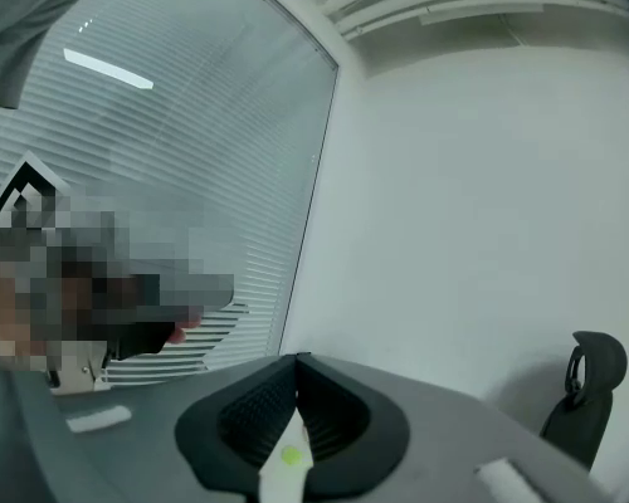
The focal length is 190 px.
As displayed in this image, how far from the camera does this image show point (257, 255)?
0.592 m

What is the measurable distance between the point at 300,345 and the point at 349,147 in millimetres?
1151

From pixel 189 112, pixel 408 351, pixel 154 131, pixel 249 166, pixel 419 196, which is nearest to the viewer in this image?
pixel 154 131

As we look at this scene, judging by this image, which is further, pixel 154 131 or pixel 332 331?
pixel 332 331

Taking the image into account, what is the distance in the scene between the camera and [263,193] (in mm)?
592

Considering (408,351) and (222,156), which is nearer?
(222,156)

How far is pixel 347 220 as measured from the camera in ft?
3.331

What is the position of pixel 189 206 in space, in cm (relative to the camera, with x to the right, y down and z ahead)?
(-31.9, -11.8, 42.1)

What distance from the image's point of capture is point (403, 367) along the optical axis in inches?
26.05

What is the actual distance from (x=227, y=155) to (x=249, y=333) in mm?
570

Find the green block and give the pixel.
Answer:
(292, 457)

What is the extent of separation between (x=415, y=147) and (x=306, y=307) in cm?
103.1

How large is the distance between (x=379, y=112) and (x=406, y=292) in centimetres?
113.0

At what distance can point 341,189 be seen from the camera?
3.588 ft

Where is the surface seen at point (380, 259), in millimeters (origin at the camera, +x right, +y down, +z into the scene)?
(305, 37, 857)

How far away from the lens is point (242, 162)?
52.2cm

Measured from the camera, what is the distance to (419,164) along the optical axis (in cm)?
85.2

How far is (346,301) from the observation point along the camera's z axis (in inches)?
35.32
